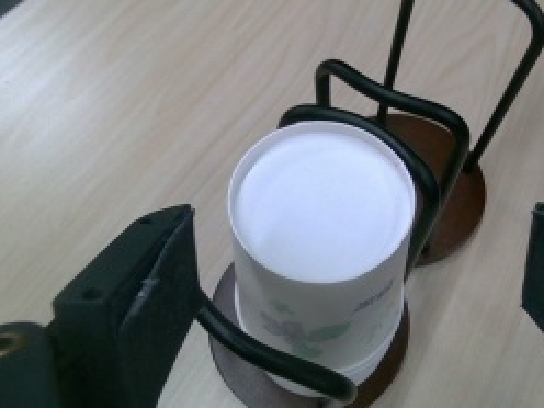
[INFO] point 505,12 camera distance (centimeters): 37.3
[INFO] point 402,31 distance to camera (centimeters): 24.5
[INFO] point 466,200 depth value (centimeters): 28.0
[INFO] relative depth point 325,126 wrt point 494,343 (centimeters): -10.4
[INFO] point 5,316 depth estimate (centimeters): 27.9
